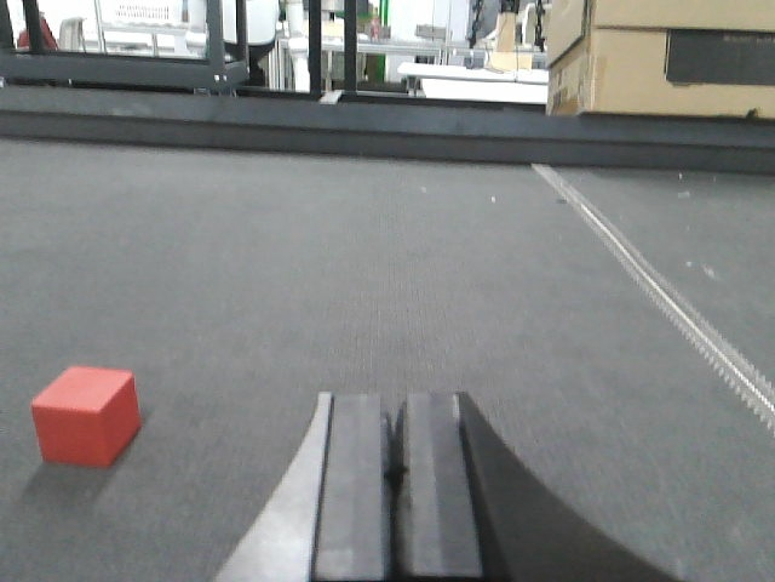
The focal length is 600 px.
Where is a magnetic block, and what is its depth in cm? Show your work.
Pixel: (85, 416)
Edges: (85, 366), (85, 466)
Size in the image = 466 - 366 = 100 px
Actual size ~ 5.2 cm
Depth = focal length * actual size / size in the image = 600 * 5.2 / 100 = 31.2 cm
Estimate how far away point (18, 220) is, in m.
0.638
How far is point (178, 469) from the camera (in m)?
0.308
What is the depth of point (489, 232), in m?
0.664
